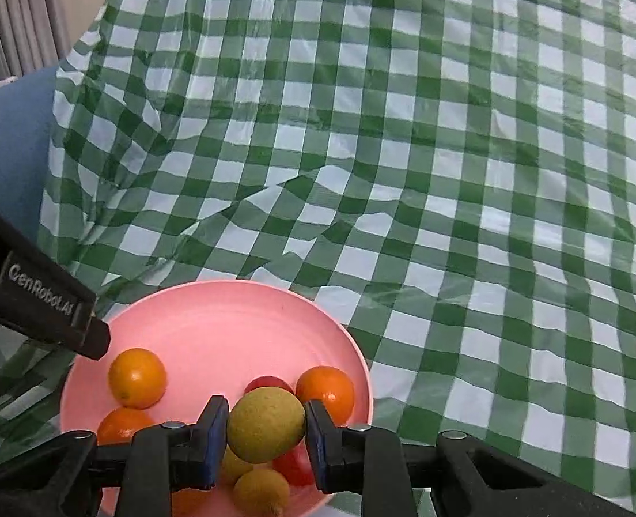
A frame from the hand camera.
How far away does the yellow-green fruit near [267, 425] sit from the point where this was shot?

around 12.5 centimeters

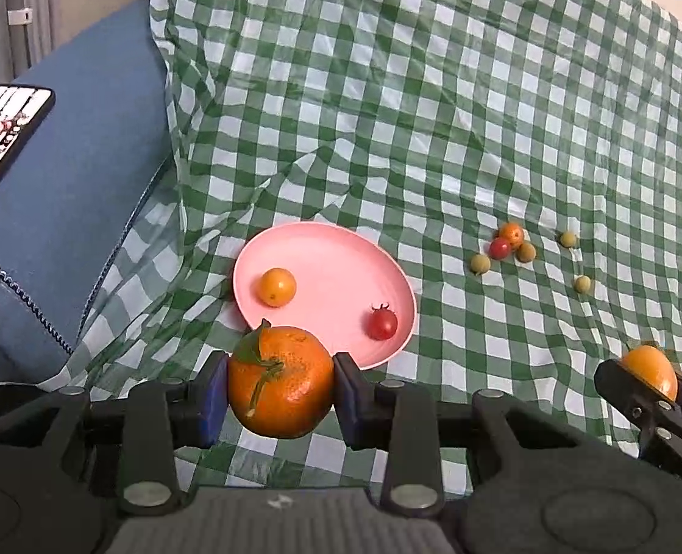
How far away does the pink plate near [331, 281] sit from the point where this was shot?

around 50.8 centimeters

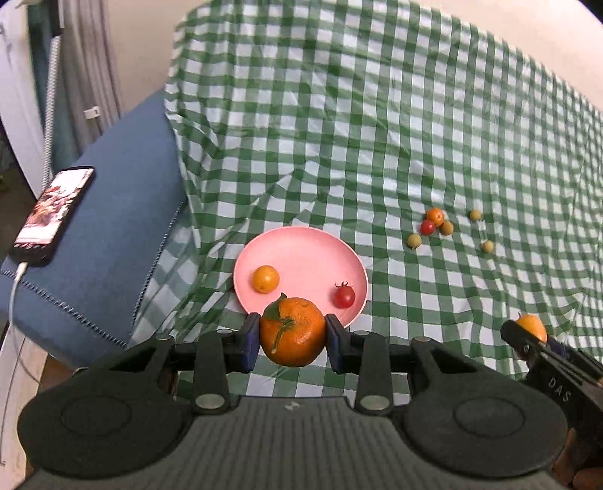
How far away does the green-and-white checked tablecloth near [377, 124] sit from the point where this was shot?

around 57.8 centimeters

